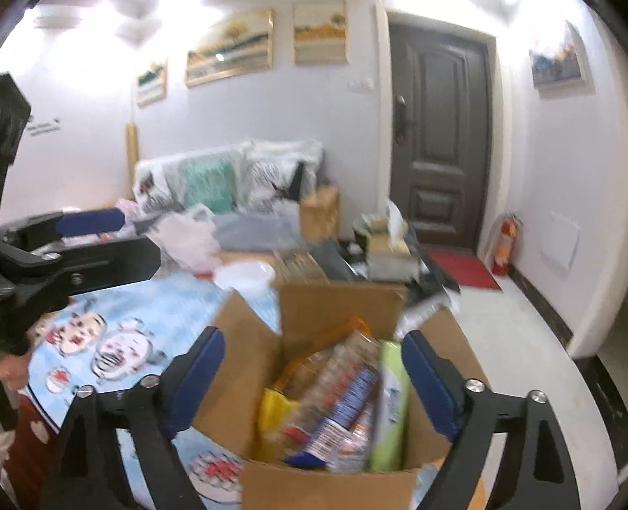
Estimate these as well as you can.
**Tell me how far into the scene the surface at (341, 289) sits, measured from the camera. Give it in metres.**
Roughly 0.242 m.

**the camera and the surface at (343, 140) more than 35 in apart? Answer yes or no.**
Yes.

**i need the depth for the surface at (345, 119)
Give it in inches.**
Roughly 62.7 in.

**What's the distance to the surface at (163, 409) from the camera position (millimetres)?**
Roughly 57 mm.

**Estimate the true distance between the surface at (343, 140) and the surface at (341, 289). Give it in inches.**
Roughly 65.1 in.

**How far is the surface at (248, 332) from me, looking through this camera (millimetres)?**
Roughly 237 mm.

